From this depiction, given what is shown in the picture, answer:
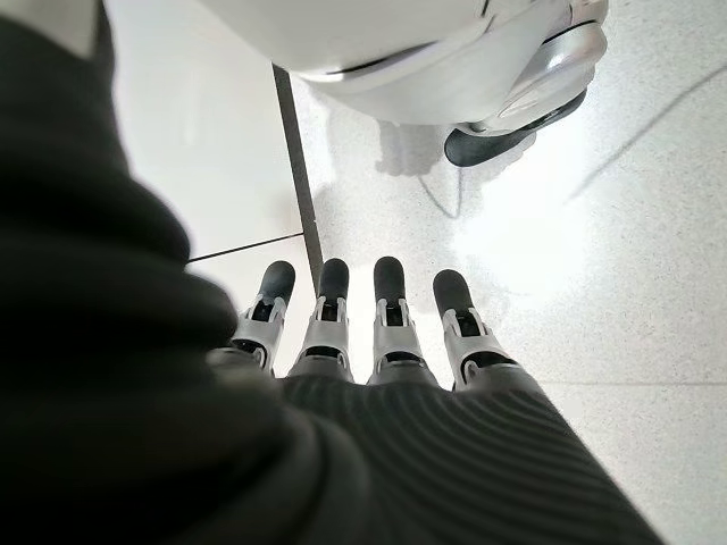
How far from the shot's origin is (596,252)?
0.48 meters

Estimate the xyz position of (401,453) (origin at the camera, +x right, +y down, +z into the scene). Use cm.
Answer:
(1.1, 3.0, 5.7)

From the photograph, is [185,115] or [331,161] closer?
[185,115]

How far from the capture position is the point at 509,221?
0.52 m

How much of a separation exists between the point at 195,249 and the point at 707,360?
0.69 m

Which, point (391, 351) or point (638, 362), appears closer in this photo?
point (391, 351)

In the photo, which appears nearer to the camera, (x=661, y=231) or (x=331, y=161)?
(x=661, y=231)

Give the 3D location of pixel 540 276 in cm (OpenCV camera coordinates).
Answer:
(31.4, 0.2, 51.9)

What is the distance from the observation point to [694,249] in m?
0.44

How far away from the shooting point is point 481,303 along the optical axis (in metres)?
0.56

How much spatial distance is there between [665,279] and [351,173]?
1.577 feet

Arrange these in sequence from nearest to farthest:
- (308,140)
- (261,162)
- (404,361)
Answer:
1. (404,361)
2. (261,162)
3. (308,140)

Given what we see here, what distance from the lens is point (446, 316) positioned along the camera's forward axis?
114mm

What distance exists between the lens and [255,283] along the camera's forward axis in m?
0.43

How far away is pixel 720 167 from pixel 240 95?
24.28 inches

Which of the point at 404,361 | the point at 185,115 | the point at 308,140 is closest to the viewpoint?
the point at 404,361

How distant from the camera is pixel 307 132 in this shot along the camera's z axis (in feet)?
1.99

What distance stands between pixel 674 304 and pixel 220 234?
0.61 m

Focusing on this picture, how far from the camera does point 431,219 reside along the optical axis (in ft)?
1.85

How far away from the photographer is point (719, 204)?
42.1 cm

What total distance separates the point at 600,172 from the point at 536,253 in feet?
0.44

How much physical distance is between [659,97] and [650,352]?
1.137ft

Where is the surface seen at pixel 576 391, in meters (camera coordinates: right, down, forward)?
(0.381, 0.183, 0.533)
